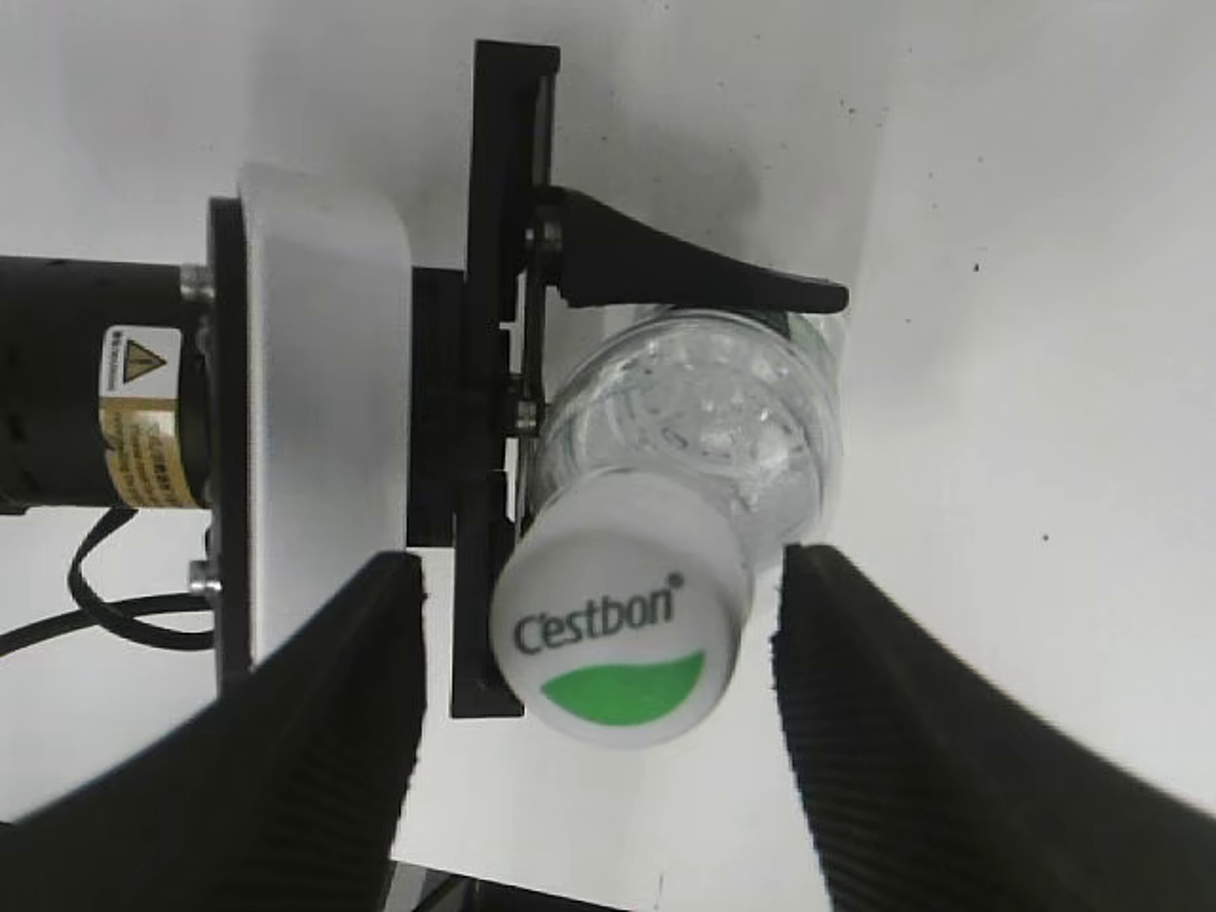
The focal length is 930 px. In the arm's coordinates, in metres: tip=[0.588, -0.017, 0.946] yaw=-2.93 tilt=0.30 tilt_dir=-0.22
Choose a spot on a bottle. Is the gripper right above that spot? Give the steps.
Bottle: pixel (703, 428)
Going straight down, the gripper lands at: (604, 615)
Offset right in the image ≈ 0.005 m
Offset up in the image ≈ 0.011 m
Image right, in the arm's axes = (cos(yaw), sin(yaw)) = (cos(-2.93), sin(-2.93)) = (-0.978, -0.210)
Image up, in the arm's axes = (-sin(yaw), cos(yaw)) = (0.210, -0.978)
Move = offset right * image right + offset up * image up = 0.005 * (-0.978, -0.210) + 0.011 * (0.210, -0.978) = (-0.003, -0.012) m
Goal = tip + move = (0.588, -0.017) + (-0.003, -0.012) = (0.585, -0.029) m
Length of the move = sqrt((-0.003)^2 + (-0.012)^2) = 0.012 m
Lined up (within 0.02 m)? 0.012 < 0.02, so yes
